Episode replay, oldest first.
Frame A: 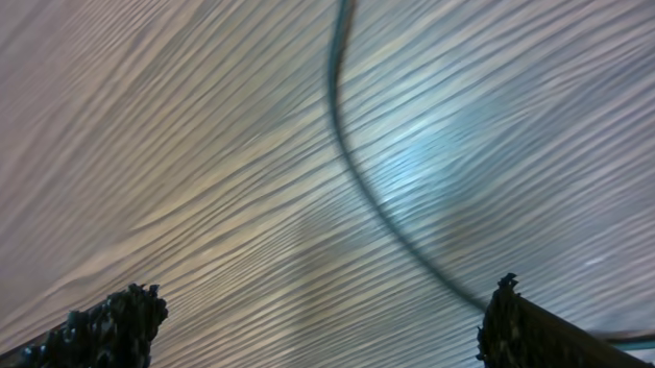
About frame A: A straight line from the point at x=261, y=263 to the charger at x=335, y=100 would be 4 in long.
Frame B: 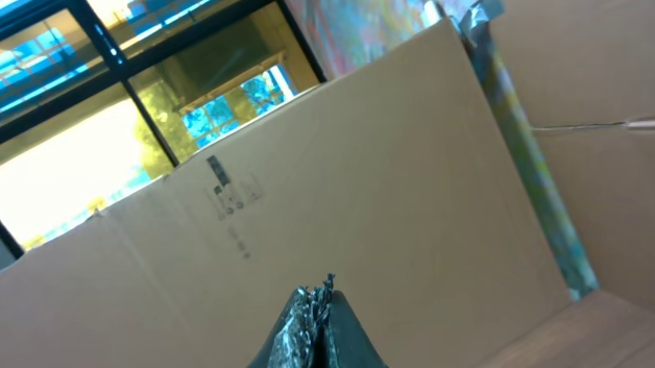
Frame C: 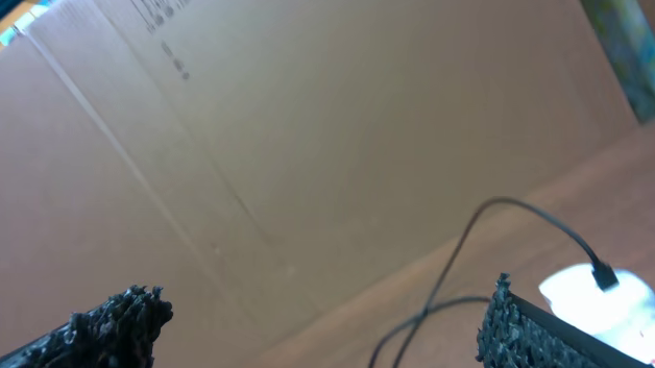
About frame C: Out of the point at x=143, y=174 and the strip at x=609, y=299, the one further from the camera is the point at x=143, y=174.
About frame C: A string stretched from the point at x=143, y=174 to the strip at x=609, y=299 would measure 27 in.
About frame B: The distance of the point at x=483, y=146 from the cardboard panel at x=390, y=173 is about 9 in.
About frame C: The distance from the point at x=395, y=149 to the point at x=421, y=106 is 3 in.
